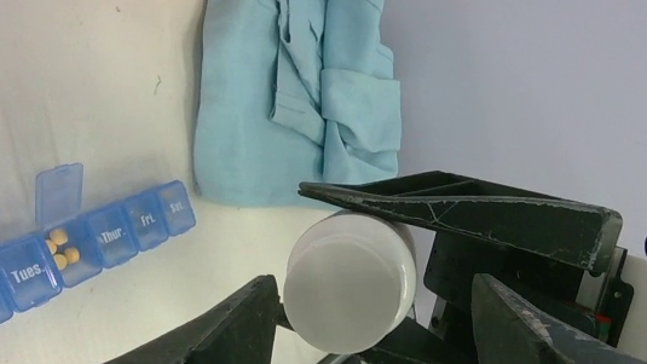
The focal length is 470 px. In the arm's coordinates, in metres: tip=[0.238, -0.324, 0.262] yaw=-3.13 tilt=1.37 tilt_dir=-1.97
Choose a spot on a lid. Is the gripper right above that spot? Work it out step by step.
Lid: at (59, 185)
Where the gripper would land: (342, 286)
Gap right in the image: about 0.014 m, after correcting for the viewing angle (in raw pixels, the point is left of the landing spot)
Gap up in the image: about 0.070 m
Image right, in the arm's axes = (cos(yaw), sin(yaw)) = (cos(-3.13), sin(-3.13)) = (-1.000, -0.012)
Image up, in the arm's axes = (-sin(yaw), cos(yaw)) = (0.012, -1.000)
Move = gap right * image right + gap up * image up = 0.014 * (-1.000, -0.012) + 0.070 * (0.012, -1.000) = (-0.013, -0.070) m
Goal = tip + move = (0.238, -0.324) + (-0.013, -0.070) = (0.225, -0.394) m
Distance to move = sqrt((-0.013)^2 + (-0.070)^2) = 0.071 m
Lined up (within 0.02 m)? 0.071 >= 0.02, so no
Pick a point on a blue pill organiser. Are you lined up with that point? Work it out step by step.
Blue pill organiser: at (102, 237)
Where the gripper would land: (342, 286)
Gap right in the image: about 0.054 m, after correcting for the viewing angle (in raw pixels, the point is left of the landing spot)
Gap up in the image: about 0.049 m
Image right, in the arm's axes = (cos(yaw), sin(yaw)) = (cos(-3.13), sin(-3.13)) = (-1.000, -0.012)
Image up, in the arm's axes = (-sin(yaw), cos(yaw)) = (0.012, -1.000)
Move = gap right * image right + gap up * image up = 0.054 * (-1.000, -0.012) + 0.049 * (0.012, -1.000) = (-0.053, -0.050) m
Goal = tip + move = (0.238, -0.324) + (-0.053, -0.050) = (0.185, -0.374) m
Distance to move = sqrt((-0.053)^2 + (-0.050)^2) = 0.073 m
Lined up (within 0.02 m)? 0.073 >= 0.02, so no
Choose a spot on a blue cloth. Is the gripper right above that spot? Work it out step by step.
Blue cloth: at (301, 88)
Where the gripper would land: (342, 286)
Gap right in the image: about 0.258 m, after correcting for the viewing angle (in raw pixels, the point is left of the landing spot)
Gap up in the image: about 0.259 m
Image right, in the arm's axes = (cos(yaw), sin(yaw)) = (cos(-3.13), sin(-3.13)) = (-1.000, -0.012)
Image up, in the arm's axes = (-sin(yaw), cos(yaw)) = (0.012, -1.000)
Move = gap right * image right + gap up * image up = 0.258 * (-1.000, -0.012) + 0.259 * (0.012, -1.000) = (-0.255, -0.262) m
Goal = tip + move = (0.238, -0.324) + (-0.255, -0.262) = (-0.017, -0.586) m
Distance to move = sqrt((-0.255)^2 + (-0.262)^2) = 0.366 m
Lined up (within 0.02 m)? 0.366 >= 0.02, so no
